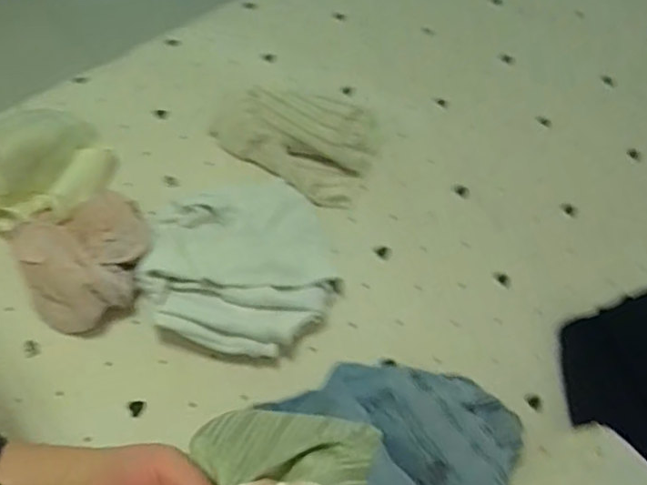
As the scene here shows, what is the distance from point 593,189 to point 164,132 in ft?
2.393

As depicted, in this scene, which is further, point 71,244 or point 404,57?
point 404,57

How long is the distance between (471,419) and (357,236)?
322 mm

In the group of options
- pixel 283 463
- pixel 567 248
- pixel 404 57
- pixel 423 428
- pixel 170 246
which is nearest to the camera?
pixel 283 463

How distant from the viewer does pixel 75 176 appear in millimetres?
906

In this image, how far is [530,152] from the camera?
107.9 cm

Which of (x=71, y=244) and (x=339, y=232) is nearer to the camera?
(x=71, y=244)

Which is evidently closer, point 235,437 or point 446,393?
point 235,437

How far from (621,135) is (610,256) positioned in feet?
0.845

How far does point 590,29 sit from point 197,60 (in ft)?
2.588

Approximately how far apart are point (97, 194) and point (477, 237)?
1.916ft

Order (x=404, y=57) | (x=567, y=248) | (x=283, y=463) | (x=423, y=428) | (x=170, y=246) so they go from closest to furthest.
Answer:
(x=283, y=463)
(x=423, y=428)
(x=170, y=246)
(x=567, y=248)
(x=404, y=57)

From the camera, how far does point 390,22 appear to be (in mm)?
1220

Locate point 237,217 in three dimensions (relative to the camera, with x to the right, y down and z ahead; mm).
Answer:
(-122, -35, 880)

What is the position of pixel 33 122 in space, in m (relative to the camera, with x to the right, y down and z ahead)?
(-0.428, -0.177, 0.902)

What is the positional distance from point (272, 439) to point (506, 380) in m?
0.592

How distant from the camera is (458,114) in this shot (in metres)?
1.111

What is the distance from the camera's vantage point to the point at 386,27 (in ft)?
3.950

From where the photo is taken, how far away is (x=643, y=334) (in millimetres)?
888

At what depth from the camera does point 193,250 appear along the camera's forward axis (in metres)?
0.859

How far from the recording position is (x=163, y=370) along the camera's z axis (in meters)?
0.834

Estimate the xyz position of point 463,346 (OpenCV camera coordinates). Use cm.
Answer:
(19.8, 14.7, 88.9)

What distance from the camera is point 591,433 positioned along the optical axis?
785mm
